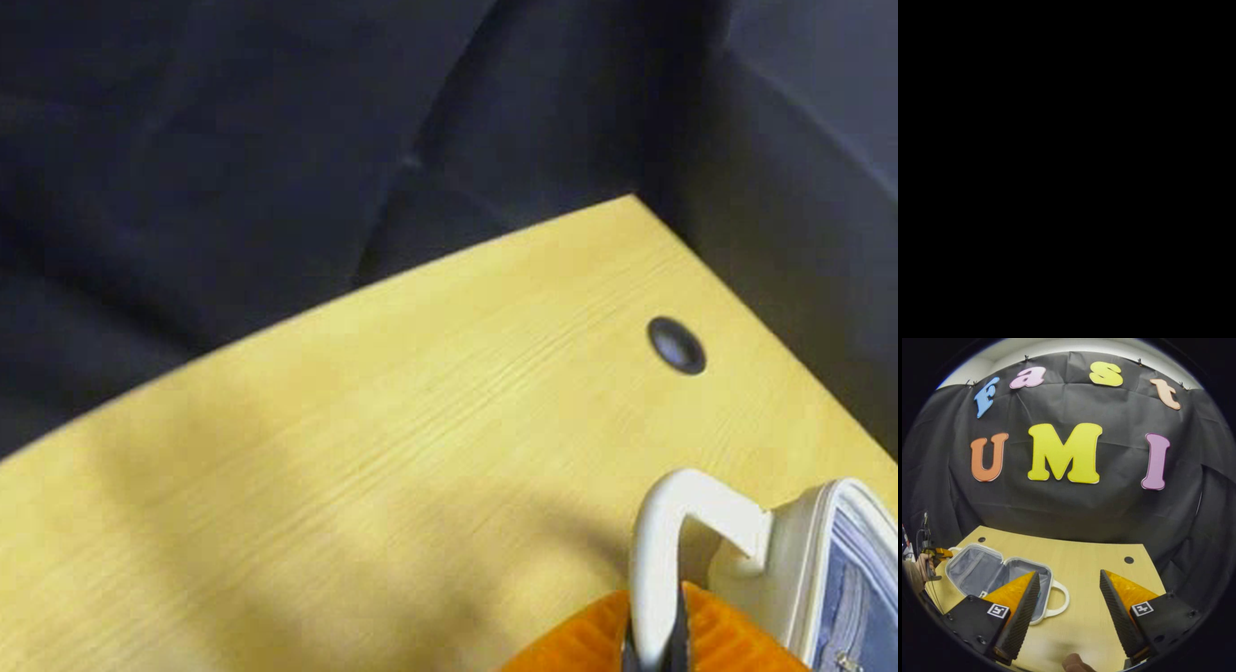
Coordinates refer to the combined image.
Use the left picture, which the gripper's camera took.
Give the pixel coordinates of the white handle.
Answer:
[661,531]

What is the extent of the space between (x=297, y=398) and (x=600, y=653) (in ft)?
0.582

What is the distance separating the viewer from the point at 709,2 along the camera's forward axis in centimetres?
34.1

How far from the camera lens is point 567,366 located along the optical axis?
313 millimetres

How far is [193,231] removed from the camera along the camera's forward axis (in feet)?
1.682

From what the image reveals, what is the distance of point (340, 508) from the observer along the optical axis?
21.6cm

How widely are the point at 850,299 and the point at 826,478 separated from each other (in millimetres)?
172

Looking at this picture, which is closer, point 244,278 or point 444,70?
point 444,70

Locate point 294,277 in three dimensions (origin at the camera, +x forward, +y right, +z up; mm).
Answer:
(590, -168, 69)

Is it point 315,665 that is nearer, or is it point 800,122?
point 315,665

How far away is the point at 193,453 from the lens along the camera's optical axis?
0.680 feet

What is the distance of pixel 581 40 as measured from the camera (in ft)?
1.383

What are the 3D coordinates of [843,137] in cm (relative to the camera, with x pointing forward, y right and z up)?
(32.5, 28.0, 18.0)

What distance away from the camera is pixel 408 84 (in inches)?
17.90

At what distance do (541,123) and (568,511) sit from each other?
1.283ft

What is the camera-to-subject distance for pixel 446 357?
0.941 ft

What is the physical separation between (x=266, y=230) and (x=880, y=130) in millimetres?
548

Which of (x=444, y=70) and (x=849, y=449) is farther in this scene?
(x=444, y=70)
